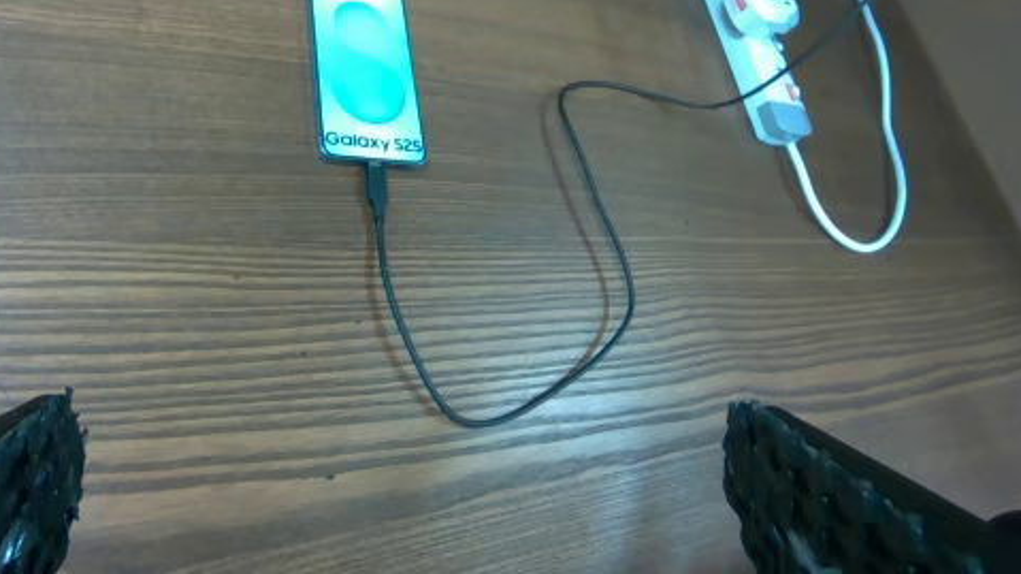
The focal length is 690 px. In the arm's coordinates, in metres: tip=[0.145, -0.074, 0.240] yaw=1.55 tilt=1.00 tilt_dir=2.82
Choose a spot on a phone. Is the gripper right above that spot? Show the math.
Phone: at (369, 126)
Where the gripper would land: (161, 509)
Error right in the image: about 0.085 m
Error up in the image: about 0.219 m
Image right, in the arm's axes = (cos(yaw), sin(yaw)) = (cos(1.55), sin(1.55)) = (0.021, 1.000)
Image up, in the arm's axes = (-sin(yaw), cos(yaw)) = (-1.000, 0.021)
Move = error right * image right + error up * image up = 0.085 * (0.021, 1.000) + 0.219 * (-1.000, 0.021) = (-0.217, 0.090) m
Target = tip + move = (0.145, -0.074) + (-0.217, 0.090) = (-0.072, 0.016) m
Length of the move = sqrt((-0.217)^2 + 0.090^2) = 0.235 m
Lined up (within 0.02 m)? 0.235 >= 0.02, so no
